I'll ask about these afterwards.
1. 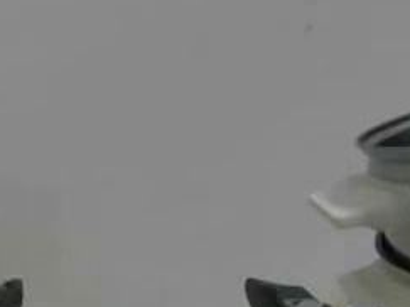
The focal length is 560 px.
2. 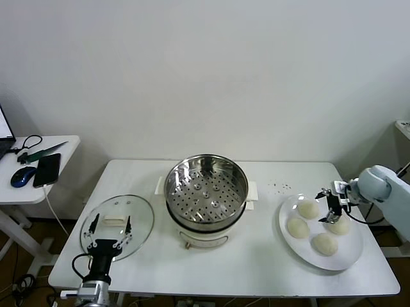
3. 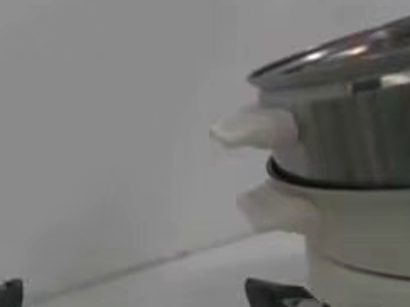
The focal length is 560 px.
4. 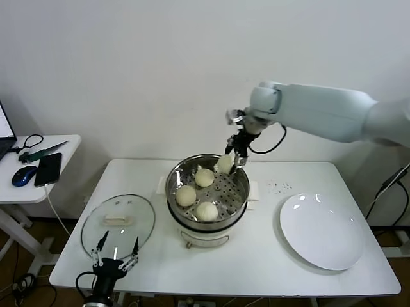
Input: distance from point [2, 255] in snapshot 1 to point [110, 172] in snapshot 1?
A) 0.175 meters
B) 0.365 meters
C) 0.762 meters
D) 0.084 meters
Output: A)
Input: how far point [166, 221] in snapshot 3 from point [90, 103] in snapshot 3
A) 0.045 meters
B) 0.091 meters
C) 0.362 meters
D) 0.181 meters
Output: D)
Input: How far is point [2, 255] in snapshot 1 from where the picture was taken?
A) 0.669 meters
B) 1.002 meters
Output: A)
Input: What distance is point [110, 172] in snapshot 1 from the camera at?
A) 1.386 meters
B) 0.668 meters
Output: B)
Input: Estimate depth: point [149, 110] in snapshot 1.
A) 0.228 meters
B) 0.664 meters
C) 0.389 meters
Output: B)
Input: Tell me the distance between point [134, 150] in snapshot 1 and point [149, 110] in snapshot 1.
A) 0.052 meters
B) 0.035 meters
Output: A)
